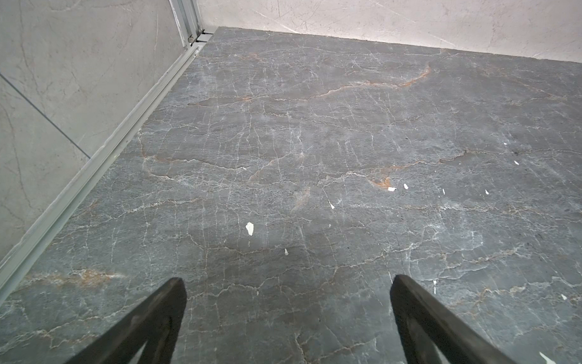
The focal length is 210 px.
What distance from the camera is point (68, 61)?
22.3 centimetres

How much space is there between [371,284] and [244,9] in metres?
0.455

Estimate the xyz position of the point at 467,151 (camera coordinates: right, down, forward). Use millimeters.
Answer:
(183, -30, 220)

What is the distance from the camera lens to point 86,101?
24.8 cm

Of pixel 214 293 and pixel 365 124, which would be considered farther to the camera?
pixel 365 124

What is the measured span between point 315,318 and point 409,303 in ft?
0.240

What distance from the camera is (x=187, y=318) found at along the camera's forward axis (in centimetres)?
14.1

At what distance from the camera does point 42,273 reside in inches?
6.03

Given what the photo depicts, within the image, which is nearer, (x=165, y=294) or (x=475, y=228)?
(x=165, y=294)

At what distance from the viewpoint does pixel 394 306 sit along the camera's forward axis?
0.327 ft

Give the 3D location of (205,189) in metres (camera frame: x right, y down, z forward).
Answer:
(-0.076, 0.005, 0.191)

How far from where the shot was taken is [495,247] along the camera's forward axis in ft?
0.552

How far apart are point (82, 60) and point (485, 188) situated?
442mm

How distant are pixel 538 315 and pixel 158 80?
49.7 centimetres

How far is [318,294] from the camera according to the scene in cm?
14.9

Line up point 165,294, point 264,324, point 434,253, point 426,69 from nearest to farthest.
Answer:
point 165,294, point 264,324, point 434,253, point 426,69

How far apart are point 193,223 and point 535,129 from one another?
372 mm

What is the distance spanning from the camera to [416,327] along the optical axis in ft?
0.277

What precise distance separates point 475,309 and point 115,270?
0.251 m

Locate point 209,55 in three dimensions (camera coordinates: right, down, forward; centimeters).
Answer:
(-12.4, -17.9, 31.2)

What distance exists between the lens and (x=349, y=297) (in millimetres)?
149

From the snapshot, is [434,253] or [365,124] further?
[365,124]

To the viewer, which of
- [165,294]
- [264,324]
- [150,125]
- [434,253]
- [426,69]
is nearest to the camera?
[165,294]
